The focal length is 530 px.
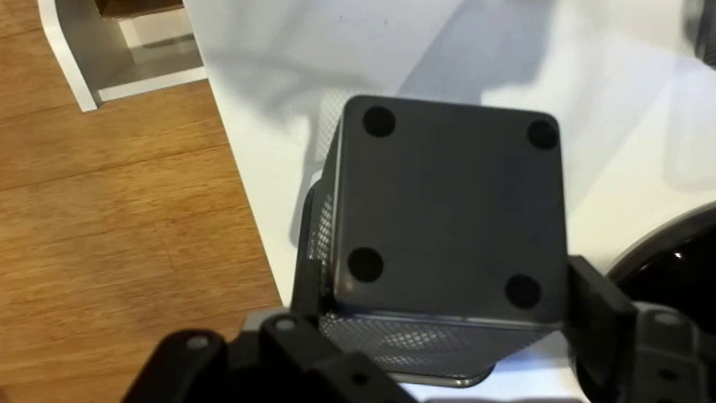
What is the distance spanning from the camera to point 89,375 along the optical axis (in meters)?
1.416

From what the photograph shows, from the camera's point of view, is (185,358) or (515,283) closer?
(185,358)

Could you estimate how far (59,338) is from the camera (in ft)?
4.424

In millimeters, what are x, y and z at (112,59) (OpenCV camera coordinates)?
(-278, -160, 599)

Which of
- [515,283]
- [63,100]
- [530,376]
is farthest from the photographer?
[63,100]

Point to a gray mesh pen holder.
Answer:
(450, 209)

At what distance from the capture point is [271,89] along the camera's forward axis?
273 mm

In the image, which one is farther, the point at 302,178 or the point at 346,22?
the point at 302,178

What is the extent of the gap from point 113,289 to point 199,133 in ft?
1.587

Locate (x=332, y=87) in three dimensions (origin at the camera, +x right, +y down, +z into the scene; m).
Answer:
(-0.013, -0.058, 0.274)

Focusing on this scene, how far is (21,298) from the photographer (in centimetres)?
128.1

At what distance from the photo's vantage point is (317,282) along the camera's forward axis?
14.1 cm

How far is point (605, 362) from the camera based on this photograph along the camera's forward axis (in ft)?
0.435

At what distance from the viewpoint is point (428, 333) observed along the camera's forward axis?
14.5 centimetres

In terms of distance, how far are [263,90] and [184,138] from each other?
884 millimetres

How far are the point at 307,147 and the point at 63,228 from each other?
1.109 meters

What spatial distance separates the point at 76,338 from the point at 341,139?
1.452 metres

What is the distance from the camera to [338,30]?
261 mm
